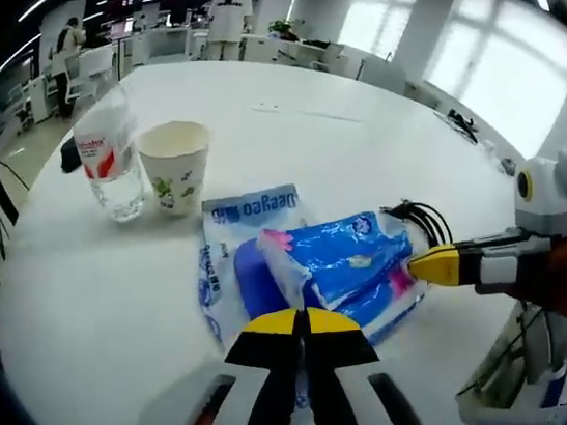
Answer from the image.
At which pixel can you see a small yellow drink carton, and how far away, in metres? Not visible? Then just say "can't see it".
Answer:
can't see it
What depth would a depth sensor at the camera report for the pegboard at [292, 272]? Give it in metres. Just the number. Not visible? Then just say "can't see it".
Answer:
can't see it
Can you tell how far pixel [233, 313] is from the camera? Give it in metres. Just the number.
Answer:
0.162
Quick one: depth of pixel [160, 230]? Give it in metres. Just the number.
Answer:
0.204
